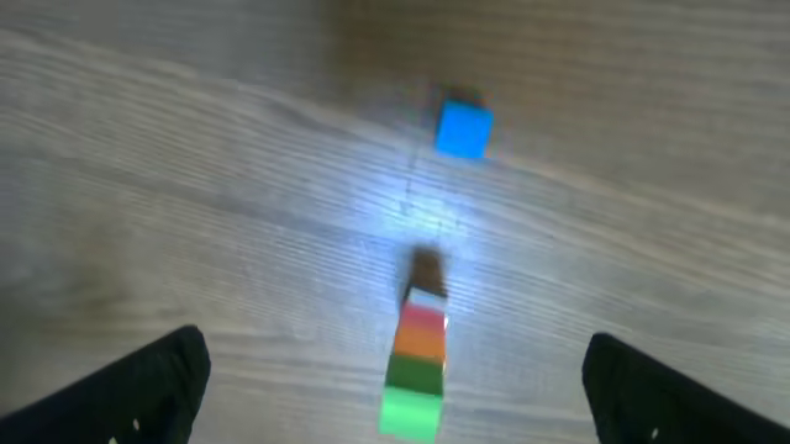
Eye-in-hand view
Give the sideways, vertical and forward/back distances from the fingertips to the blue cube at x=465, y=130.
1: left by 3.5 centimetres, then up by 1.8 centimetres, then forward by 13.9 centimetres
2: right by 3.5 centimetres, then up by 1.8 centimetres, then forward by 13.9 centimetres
2
